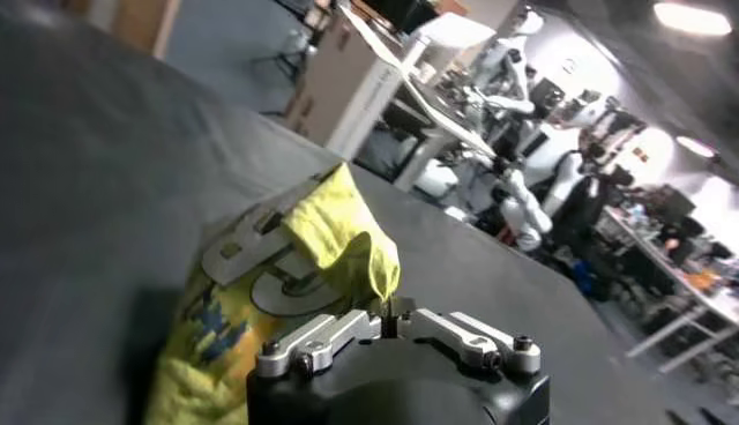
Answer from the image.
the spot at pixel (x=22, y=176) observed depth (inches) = 10.2
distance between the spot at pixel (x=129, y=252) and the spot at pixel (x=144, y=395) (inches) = 4.0
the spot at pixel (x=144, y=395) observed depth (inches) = 8.4
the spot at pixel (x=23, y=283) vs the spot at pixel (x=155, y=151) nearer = spot at pixel (x=23, y=283)
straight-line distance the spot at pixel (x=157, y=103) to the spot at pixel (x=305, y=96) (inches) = 41.8
